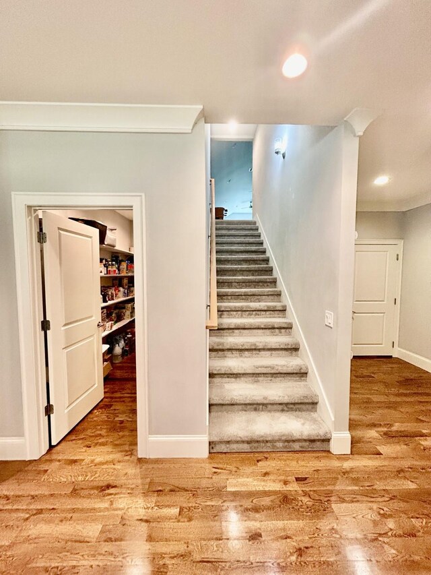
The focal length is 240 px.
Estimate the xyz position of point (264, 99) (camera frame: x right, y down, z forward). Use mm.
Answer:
(324, -1231, 1594)

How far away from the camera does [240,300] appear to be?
11.0 ft

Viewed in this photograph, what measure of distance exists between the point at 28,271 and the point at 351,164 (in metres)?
2.50

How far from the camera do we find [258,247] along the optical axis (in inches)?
167

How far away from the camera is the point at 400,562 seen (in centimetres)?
119

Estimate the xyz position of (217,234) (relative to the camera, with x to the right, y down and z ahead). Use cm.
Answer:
(3, -98, 450)

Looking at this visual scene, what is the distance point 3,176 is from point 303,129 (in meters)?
2.68

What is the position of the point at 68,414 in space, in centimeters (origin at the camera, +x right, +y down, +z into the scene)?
(-127, 109, 210)

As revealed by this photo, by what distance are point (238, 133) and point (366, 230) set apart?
3546 mm

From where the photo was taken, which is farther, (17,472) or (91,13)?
(17,472)

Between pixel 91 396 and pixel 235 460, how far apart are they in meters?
1.56

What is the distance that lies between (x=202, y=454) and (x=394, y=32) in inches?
107

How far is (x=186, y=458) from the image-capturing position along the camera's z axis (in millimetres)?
1842

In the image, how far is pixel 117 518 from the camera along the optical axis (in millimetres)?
1397

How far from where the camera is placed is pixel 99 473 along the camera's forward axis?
1.71m

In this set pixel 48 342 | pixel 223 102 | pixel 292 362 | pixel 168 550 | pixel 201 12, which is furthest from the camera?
pixel 292 362

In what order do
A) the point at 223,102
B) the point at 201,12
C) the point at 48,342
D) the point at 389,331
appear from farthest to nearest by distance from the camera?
the point at 389,331 → the point at 48,342 → the point at 223,102 → the point at 201,12

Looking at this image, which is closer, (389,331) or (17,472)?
(17,472)

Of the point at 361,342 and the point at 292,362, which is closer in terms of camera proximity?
the point at 292,362

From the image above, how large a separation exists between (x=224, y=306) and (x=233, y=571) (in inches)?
89.1

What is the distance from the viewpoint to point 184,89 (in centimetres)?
150

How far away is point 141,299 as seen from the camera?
1.79 metres

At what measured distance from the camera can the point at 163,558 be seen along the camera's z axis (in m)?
1.20
